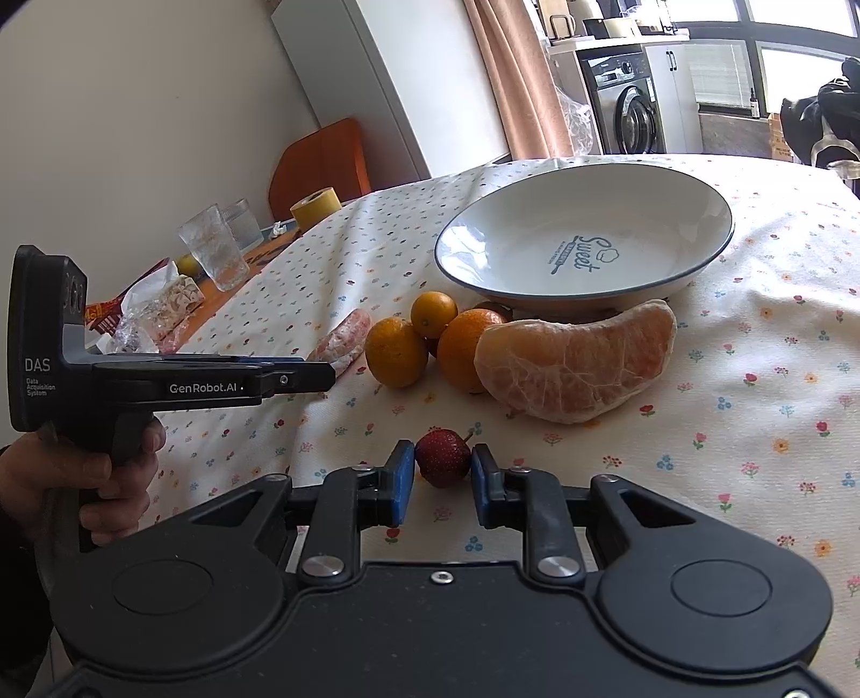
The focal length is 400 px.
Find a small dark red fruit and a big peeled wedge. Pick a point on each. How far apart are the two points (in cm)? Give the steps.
Small dark red fruit: at (443, 456), depth ≈ 13.0 cm
Big peeled wedge: at (565, 374), depth ≈ 16.3 cm
Gap in the image plane ≈ 5.7 cm
Depth gap = 16.3 - 13.0 = 3.3 cm
Straight-line distance = √(gap in the image plane² + depth gap²) = √(5.7² + 3.3²) = 6.6 cm
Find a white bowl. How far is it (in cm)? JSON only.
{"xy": [583, 241], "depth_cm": 27.5}
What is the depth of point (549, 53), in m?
1.118
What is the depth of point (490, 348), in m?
0.169
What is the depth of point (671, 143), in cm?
170.0
